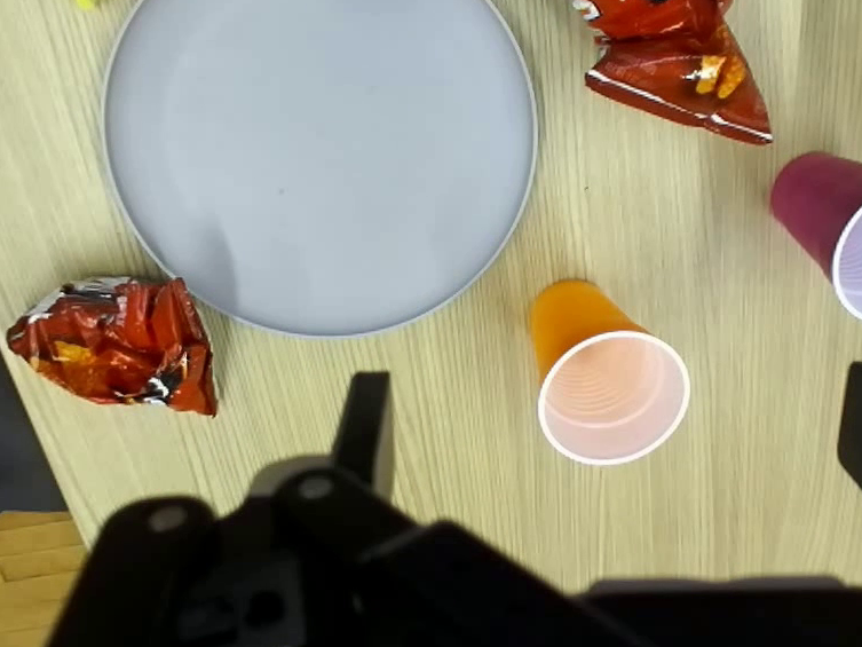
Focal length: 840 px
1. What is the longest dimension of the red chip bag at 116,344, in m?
approx. 0.12 metres
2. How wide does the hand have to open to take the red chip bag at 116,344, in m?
approx. 0.08 metres
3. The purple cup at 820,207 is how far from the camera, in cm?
approx. 51 centimetres
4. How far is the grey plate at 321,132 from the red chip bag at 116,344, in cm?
approx. 18 centimetres
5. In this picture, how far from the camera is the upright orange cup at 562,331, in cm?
approx. 52 centimetres
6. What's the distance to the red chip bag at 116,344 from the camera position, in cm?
approx. 51 centimetres
